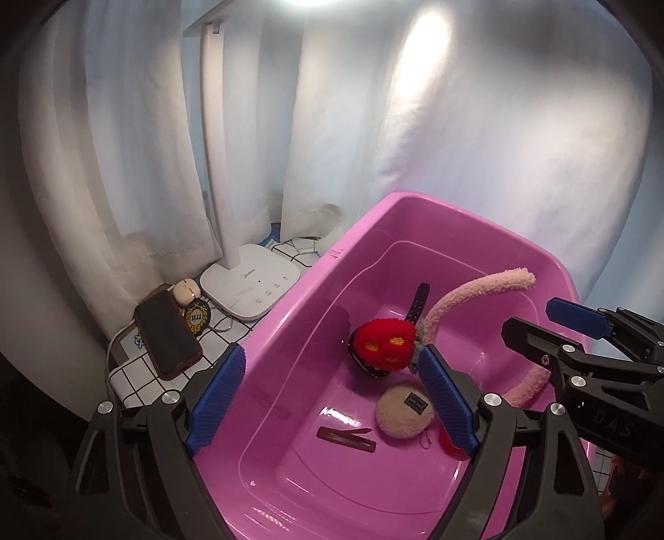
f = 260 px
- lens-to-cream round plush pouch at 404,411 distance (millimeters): 234
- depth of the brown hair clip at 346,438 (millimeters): 244
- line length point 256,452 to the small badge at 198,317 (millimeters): 248
